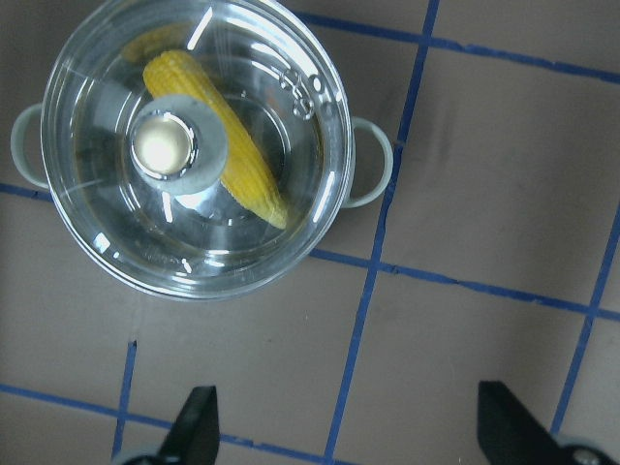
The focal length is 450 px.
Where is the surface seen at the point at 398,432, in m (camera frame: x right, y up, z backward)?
(0.099, -0.225, -0.508)

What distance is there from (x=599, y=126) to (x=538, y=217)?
0.107 meters

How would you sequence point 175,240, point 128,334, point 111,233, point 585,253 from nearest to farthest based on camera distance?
point 111,233
point 175,240
point 585,253
point 128,334

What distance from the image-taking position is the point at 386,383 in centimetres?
50.0

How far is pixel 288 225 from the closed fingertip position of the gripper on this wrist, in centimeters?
24.5

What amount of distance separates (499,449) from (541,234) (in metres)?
0.389

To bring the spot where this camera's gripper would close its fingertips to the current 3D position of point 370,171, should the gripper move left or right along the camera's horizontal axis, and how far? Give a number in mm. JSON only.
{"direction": "right", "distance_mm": 49}

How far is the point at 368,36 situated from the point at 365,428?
1.388 feet

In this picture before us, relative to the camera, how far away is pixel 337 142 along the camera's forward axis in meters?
0.348

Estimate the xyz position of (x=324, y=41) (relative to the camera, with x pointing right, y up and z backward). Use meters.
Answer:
(0.013, 0.194, -0.452)

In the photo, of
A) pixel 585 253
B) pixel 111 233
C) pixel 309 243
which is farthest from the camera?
pixel 585 253

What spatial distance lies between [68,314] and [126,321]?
6.8 centimetres

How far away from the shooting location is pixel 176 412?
51.9cm

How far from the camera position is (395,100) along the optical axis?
0.457 meters

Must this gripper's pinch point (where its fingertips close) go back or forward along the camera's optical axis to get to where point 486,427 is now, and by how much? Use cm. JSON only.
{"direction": "back", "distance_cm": 2.1}

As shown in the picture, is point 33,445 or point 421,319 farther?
point 33,445

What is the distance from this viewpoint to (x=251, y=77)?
1.342ft

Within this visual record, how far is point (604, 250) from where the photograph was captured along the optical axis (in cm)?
46.5

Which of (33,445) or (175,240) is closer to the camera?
(175,240)

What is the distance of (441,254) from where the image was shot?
0.476 m

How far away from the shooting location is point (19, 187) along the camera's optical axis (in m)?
0.493

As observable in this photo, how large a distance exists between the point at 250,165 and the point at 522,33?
299 mm

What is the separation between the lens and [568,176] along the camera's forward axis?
457 millimetres

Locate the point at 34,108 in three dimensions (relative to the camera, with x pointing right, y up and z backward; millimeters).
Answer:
(-224, 101, -363)

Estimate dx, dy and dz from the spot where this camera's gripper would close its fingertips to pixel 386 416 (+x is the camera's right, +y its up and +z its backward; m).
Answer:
(0.072, -0.147, -0.346)

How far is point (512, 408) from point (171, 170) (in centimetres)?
23.5

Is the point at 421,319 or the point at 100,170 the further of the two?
the point at 421,319
